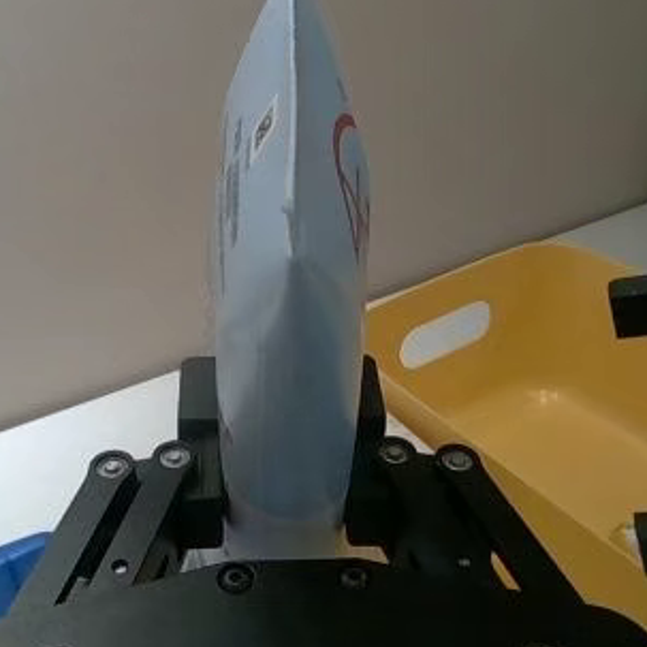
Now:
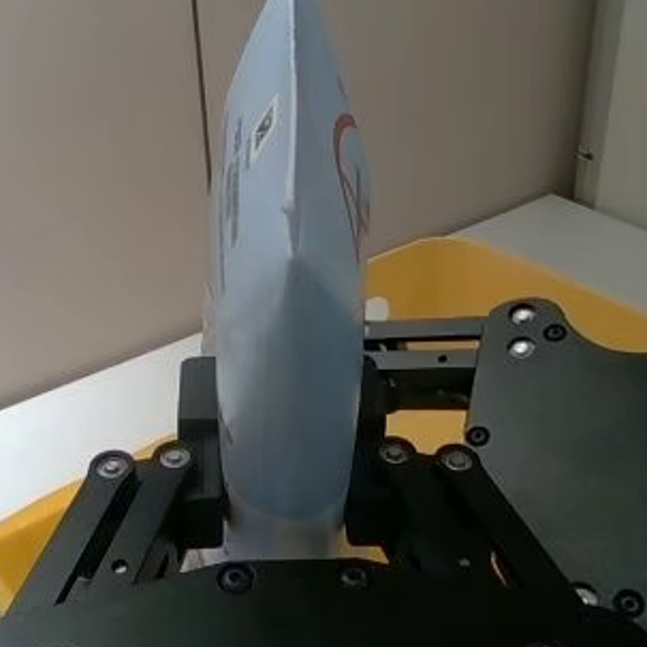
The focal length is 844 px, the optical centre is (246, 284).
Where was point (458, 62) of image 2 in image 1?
[566, 62]
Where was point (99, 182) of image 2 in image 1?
[202, 177]
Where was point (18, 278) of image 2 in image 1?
[120, 270]
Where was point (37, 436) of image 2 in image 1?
[134, 425]
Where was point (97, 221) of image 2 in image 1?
[198, 215]
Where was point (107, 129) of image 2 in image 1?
[213, 124]
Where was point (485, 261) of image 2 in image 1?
[594, 268]
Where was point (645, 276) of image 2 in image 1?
out of view
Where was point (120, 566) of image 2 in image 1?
on the gripper
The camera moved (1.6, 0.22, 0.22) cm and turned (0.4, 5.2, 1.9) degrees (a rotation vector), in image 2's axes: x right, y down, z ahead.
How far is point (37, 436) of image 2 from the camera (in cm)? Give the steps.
Same point in image 1: (134, 425)
Lens distortion: small
With the camera's turn undone = (134, 425) rotated by (-0.4, -5.2, -1.9) degrees = (60, 438)
Parallax in x = 60 − 37 = 23 px
Pixels from centre = 60 − 246 = -186 px
Depth = (focal length × move right − pixels from centre × move ahead) ÷ parallax = (844 × 1.6 − (-186) × 0.22) ÷ 23 = (1350.4 − (-40.92)) ÷ 23 = 1391.32 ÷ 23 = 60.5 cm
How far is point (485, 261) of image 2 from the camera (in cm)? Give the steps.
Same point in image 1: (594, 268)
Lens distortion: small
With the camera's turn undone = (594, 268) rotated by (-0.4, -5.2, -1.9) degrees = (507, 264)
Parallax in x = 507 − 485 = 22 px
Pixels from centre = 507 − 246 = 261 px
Depth = (focal length × move right − pixels from centre × move ahead) ÷ parallax = (844 × 1.6 − 261 × 0.22) ÷ 22 = (1350.4 − 57.42) ÷ 22 = 1292.98 ÷ 22 = 58.8 cm
